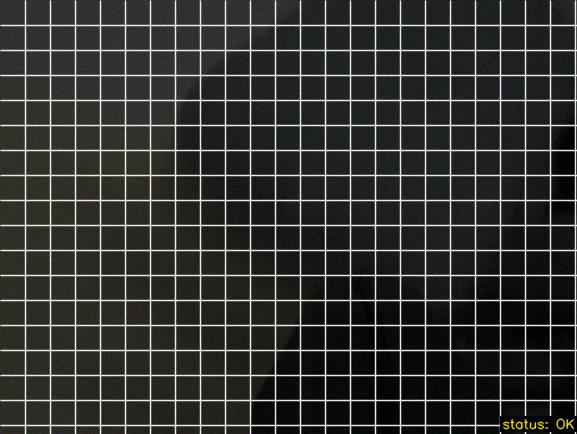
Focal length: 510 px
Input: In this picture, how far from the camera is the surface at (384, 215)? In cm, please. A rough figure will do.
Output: 14 cm
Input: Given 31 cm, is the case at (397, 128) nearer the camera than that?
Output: yes
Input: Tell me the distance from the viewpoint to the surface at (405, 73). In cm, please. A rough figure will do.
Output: 17 cm
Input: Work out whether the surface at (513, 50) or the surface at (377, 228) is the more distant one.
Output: the surface at (513, 50)
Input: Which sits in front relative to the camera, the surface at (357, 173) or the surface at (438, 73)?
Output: the surface at (357, 173)
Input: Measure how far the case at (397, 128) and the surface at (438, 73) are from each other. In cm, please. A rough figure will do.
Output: 4 cm
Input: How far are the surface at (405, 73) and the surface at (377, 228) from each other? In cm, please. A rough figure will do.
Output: 7 cm
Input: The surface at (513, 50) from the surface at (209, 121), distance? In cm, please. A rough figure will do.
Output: 13 cm
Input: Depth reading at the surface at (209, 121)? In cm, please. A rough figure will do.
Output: 15 cm
